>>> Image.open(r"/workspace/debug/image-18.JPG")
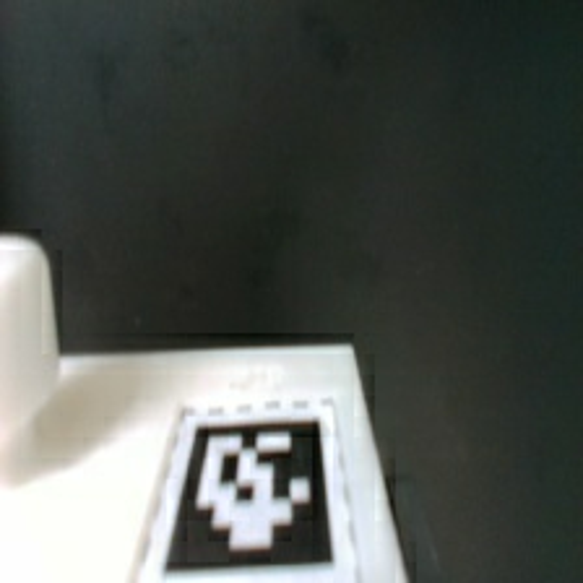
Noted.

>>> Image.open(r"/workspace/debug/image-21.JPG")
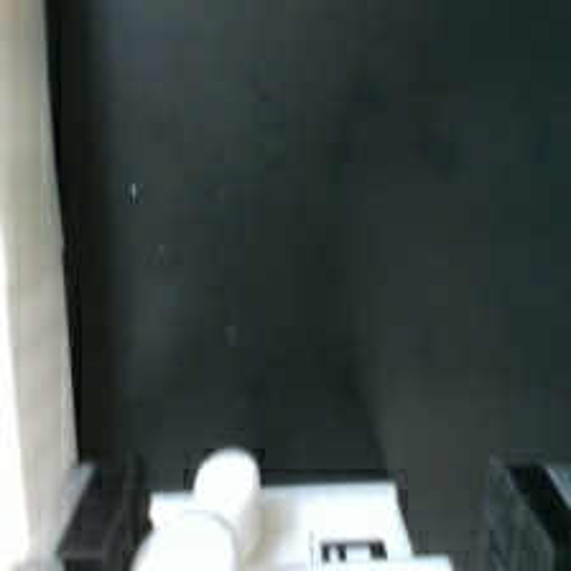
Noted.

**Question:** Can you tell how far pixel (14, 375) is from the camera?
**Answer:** 11.2cm

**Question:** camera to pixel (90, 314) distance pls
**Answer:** 14.0cm

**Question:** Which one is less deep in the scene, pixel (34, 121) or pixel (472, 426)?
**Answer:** pixel (34, 121)

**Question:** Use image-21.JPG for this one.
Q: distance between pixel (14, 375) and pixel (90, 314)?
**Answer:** 3.0cm

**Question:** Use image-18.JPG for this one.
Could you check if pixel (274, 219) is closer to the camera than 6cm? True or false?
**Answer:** false

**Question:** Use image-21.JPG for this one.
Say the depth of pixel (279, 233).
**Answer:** 13.8cm

